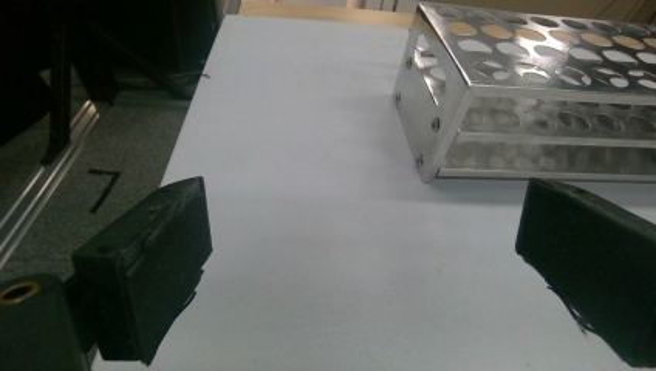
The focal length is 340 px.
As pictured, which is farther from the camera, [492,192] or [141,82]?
[141,82]

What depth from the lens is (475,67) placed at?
17.6 cm

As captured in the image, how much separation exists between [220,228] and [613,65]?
242 mm

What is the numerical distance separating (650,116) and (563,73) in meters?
0.072

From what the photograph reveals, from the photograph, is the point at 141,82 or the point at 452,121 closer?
the point at 452,121

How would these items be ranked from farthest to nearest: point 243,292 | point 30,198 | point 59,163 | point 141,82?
point 141,82 → point 59,163 → point 30,198 → point 243,292

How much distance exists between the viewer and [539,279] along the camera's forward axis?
18.0 centimetres

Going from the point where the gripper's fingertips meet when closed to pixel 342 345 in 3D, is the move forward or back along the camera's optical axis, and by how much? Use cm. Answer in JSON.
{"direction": "forward", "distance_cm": 3.5}

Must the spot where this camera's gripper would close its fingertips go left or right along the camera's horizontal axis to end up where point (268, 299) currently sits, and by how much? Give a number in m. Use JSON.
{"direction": "left", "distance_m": 0.038}

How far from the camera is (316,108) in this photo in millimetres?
262

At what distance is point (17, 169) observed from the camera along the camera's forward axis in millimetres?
1023

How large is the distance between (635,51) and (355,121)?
7.16 inches

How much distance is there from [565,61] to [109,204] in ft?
3.652

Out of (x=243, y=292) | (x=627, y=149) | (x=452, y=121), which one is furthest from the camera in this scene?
(x=627, y=149)

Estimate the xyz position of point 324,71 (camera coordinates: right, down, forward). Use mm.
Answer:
(-3, -102, 299)

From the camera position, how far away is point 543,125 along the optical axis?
19.4 centimetres

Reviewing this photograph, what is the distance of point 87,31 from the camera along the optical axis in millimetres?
1102

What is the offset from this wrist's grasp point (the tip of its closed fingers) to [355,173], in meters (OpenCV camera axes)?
(0.008, -0.010, 0.107)

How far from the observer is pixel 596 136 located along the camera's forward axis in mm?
198

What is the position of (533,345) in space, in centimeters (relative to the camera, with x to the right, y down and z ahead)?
(9.6, 7.5, 15.5)

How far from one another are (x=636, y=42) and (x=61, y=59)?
1.352m

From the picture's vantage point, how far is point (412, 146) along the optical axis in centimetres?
23.7

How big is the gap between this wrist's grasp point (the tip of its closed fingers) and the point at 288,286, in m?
0.075

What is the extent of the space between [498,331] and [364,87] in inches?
8.19

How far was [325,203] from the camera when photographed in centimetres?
20.0

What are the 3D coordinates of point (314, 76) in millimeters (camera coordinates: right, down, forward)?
(-11, -95, 293)

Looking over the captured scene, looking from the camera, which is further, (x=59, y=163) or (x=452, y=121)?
(x=59, y=163)
